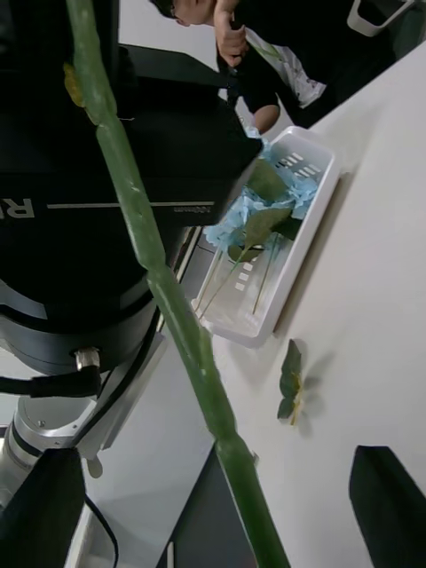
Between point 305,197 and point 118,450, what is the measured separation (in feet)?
8.55

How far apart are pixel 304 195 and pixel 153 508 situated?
2948 mm

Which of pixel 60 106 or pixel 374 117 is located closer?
pixel 60 106

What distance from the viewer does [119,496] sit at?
2.69 m

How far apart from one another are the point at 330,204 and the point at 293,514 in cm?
46.2

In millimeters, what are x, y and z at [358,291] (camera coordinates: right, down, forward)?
(182, 8, 423)

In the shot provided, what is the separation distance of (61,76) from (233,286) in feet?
2.42

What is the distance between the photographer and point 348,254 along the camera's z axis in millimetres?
478

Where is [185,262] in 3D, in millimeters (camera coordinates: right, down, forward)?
(-144, -146, 2228)

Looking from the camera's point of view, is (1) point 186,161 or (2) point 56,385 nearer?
(1) point 186,161

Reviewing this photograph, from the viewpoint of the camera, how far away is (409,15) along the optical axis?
4.004ft

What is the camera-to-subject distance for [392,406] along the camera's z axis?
306mm

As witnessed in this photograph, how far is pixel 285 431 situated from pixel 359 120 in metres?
0.54

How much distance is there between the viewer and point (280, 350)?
22.03 inches

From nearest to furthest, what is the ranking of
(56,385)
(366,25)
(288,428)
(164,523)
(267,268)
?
(56,385), (288,428), (267,268), (366,25), (164,523)

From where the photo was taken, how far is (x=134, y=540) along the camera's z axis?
2764 mm

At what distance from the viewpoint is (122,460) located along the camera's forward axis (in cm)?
264.8

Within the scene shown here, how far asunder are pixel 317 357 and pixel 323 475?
143 mm

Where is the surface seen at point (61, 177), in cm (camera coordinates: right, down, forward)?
(-4.0, -2.9, 9.4)

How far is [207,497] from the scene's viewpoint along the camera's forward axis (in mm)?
2520

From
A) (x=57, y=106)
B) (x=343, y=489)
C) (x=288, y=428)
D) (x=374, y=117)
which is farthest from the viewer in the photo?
(x=374, y=117)

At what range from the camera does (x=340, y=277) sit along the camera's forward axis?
0.47 meters

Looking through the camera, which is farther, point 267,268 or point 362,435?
point 267,268
